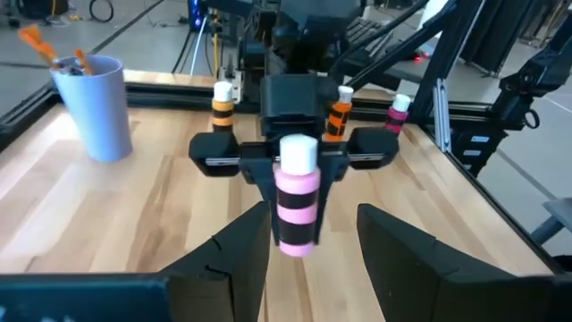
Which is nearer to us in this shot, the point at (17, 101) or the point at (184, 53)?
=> the point at (17, 101)
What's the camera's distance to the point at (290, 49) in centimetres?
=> 25 centimeters
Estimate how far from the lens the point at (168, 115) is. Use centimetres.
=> 54 centimeters
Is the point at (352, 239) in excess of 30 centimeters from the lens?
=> yep
